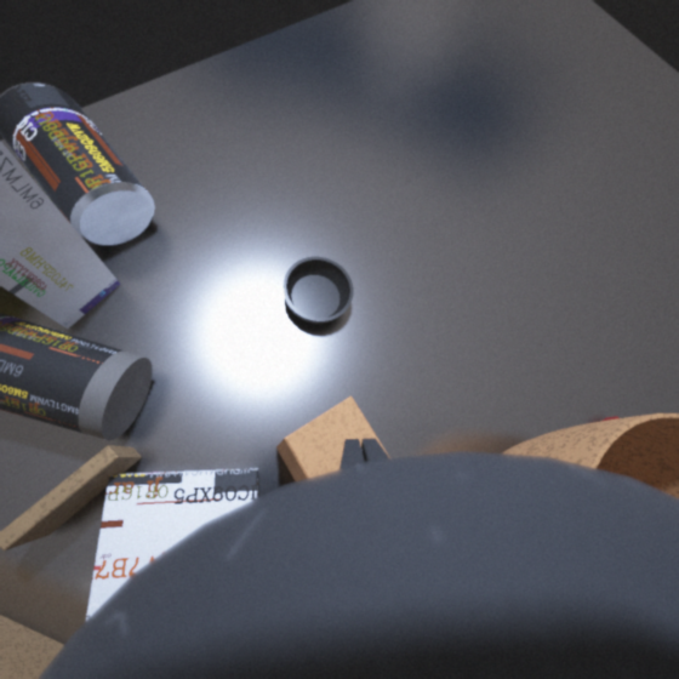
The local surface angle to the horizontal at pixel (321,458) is 0°.
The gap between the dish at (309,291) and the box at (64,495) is 6 in.
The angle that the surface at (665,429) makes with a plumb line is 2°.
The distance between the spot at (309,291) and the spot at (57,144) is 9 in.
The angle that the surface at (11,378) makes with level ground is 20°.
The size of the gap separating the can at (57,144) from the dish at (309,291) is 5 in.
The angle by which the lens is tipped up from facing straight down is 21°.
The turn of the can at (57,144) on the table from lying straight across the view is 50°.
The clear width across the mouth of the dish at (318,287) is 2 in.
